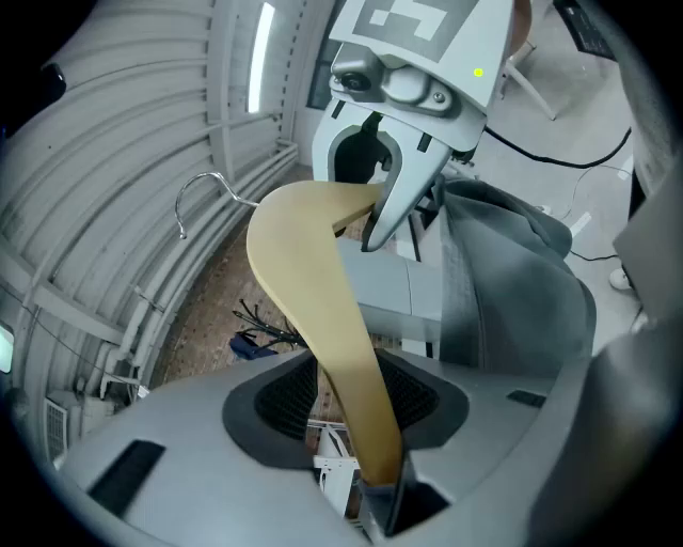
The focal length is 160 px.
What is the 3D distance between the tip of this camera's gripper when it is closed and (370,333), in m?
1.486

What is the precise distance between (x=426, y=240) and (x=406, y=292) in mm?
1451

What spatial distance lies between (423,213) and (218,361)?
3065 millimetres

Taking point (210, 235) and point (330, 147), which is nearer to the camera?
point (330, 147)

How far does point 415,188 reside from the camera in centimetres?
9.0

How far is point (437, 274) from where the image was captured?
126.4cm

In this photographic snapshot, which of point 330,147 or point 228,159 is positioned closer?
point 330,147

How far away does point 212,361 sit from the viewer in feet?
3.206

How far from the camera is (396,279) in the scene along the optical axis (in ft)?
3.640

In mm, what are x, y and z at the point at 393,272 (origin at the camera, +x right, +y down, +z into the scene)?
(367, 15, 1132)

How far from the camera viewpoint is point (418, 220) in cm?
251.0

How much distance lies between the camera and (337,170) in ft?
0.394

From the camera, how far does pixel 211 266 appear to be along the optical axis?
1395 millimetres

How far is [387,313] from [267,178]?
2.478m

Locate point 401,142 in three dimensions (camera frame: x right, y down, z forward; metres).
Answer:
(0.037, -0.081, 0.082)

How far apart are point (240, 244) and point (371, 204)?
1933mm

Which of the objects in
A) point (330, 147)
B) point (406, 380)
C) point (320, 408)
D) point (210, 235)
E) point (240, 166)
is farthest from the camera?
point (240, 166)

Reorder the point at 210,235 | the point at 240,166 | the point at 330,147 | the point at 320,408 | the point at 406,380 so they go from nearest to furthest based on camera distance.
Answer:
the point at 406,380 → the point at 330,147 → the point at 320,408 → the point at 210,235 → the point at 240,166

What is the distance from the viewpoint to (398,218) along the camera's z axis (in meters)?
0.104

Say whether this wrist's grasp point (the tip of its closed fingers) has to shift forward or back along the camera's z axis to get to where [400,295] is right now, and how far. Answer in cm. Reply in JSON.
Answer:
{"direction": "forward", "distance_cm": 93.1}

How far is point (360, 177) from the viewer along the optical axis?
5.56 inches

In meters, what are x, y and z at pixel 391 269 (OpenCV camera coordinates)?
(0.354, -0.008, 1.144)

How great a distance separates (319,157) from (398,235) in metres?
2.520

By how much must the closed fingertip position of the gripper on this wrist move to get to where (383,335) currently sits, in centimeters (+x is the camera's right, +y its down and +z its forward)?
(39.4, 58.4, 137.4)

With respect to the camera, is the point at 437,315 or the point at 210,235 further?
the point at 210,235

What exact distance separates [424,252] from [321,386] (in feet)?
6.777

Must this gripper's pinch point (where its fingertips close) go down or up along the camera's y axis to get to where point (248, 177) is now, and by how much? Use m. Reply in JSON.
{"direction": "up", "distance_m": 1.194}
